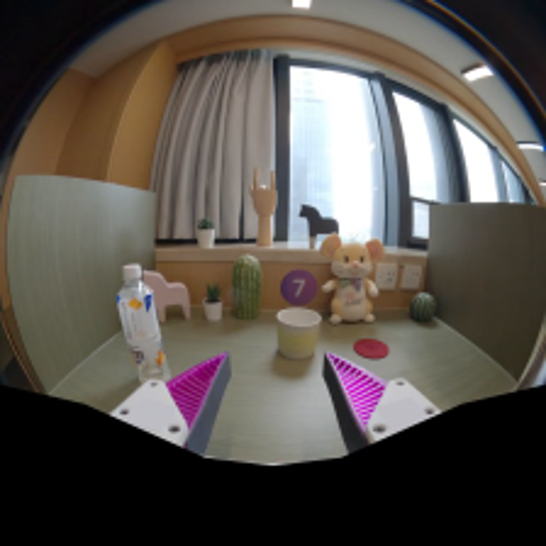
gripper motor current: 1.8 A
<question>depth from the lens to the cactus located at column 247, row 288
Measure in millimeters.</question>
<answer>587 mm</answer>
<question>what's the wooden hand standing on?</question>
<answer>The wooden hand is standing on the windowsill.</answer>
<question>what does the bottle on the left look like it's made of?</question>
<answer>clear plastic</answer>
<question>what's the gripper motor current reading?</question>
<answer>1.8 A</answer>
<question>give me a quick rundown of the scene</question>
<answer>A two-jaw gripper with magenta ribbed pads faces a desk with partitions on both sides. On the desk are a bottle, a cup, a plush mouse, a red disc and some cactus-like decorations. Behind it is a windowsill with a few ornaments, a grey curtain and large windows.</answer>
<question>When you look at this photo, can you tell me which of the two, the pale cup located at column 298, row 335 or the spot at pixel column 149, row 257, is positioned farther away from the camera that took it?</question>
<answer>The spot at pixel column 149, row 257</answer>
